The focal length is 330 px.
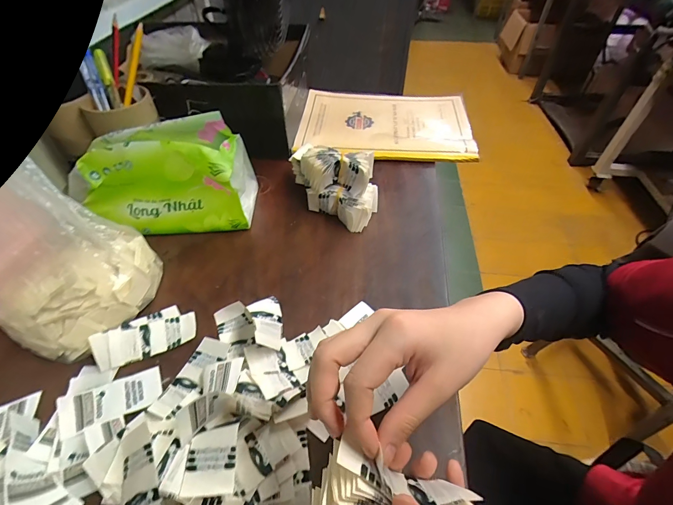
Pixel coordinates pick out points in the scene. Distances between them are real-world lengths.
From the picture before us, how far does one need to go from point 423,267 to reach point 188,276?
0.27 metres

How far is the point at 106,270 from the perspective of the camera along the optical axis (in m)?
0.31

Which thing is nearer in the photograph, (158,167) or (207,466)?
(207,466)

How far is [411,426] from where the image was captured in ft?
0.64

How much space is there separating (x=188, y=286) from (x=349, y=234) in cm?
20.0

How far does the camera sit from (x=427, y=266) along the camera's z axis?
0.39 metres

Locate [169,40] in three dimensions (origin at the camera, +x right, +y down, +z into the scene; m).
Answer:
(-0.297, -0.377, 0.590)

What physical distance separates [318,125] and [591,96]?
2.33m

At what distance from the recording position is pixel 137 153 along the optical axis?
1.183 ft

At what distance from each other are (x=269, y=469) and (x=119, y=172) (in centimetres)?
34.2

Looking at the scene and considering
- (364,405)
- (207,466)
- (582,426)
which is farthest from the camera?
(582,426)

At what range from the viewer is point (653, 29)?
4.158ft

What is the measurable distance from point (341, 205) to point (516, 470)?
1.284 ft

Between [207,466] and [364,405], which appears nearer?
[364,405]

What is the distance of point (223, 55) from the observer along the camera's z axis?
55.5 cm

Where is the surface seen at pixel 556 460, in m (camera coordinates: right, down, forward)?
(0.287, 0.272, 0.433)

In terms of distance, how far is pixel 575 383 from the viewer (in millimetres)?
1006

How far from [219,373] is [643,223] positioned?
1.97 metres

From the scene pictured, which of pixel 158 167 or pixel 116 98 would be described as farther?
pixel 116 98

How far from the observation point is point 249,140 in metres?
0.51

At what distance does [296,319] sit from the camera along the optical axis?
0.34 m

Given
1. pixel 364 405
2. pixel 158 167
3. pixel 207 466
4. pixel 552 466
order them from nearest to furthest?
pixel 364 405
pixel 207 466
pixel 158 167
pixel 552 466

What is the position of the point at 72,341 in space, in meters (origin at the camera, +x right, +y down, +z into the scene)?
(-0.245, 0.082, 0.308)
